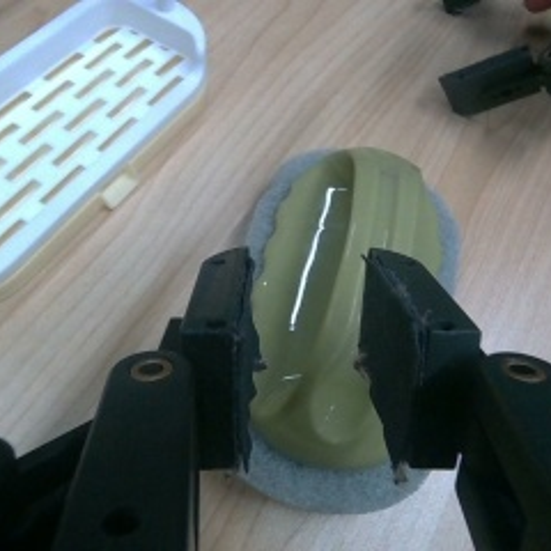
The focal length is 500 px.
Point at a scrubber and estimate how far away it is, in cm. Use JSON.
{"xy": [347, 200], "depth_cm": 16.1}
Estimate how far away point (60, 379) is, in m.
0.174
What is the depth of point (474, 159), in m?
0.238
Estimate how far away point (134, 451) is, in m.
0.058
